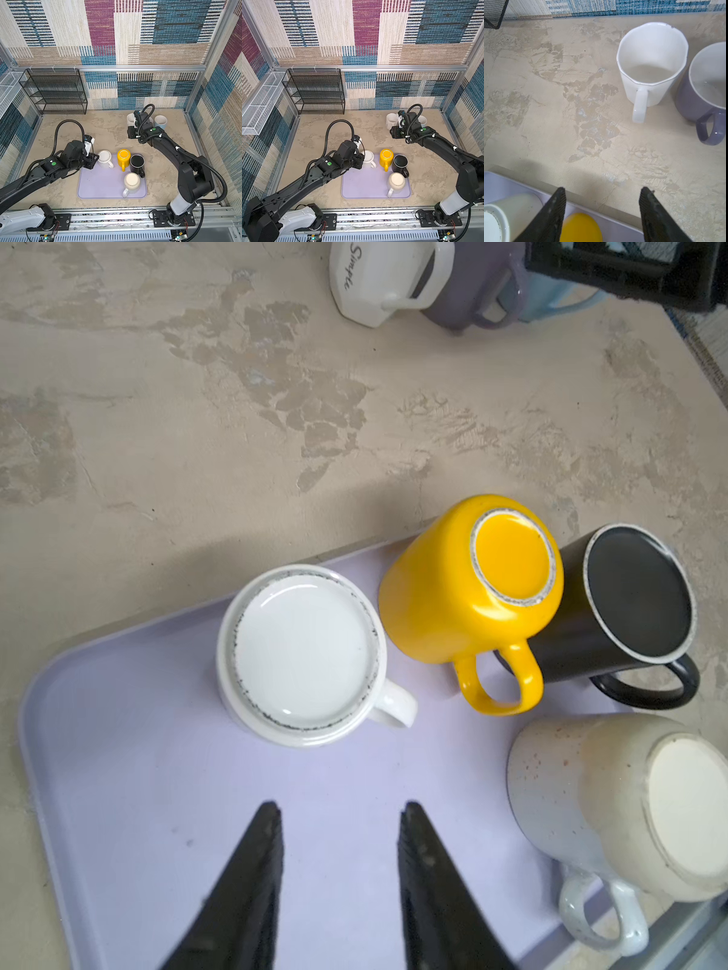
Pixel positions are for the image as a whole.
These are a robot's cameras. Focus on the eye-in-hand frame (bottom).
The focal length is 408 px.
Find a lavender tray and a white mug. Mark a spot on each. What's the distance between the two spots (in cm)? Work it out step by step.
Lavender tray: pixel (138, 810), depth ≈ 22.4 cm
White mug: pixel (302, 654), depth ≈ 19.0 cm
Difference in the image plane ≈ 12.6 cm
Depth difference = 22.4 - 19.0 = 3.4 cm
Total distance = √(difference in the image plane² + depth difference²) = √(12.6² + 3.4²) = 13.1 cm
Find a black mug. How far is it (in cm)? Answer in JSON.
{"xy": [636, 594], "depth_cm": 23.3}
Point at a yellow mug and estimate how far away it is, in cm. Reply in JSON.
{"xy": [468, 582], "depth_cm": 20.6}
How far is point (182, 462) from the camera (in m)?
0.290
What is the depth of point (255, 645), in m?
0.185
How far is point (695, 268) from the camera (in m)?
0.137
